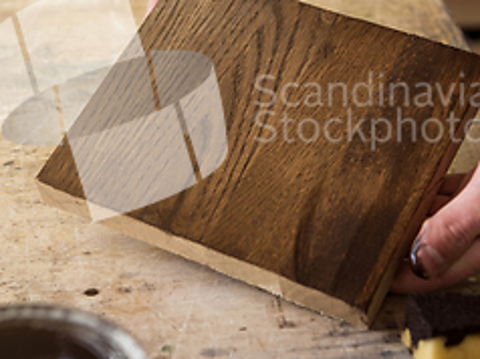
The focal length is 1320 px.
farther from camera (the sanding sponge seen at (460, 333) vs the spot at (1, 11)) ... spot at (1, 11)
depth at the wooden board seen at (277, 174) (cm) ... 84.4
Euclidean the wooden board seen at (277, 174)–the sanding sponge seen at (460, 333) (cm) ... 15.8
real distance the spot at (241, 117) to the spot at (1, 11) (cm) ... 38.4
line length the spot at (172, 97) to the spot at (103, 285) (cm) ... 13.4
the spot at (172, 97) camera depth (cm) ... 88.6
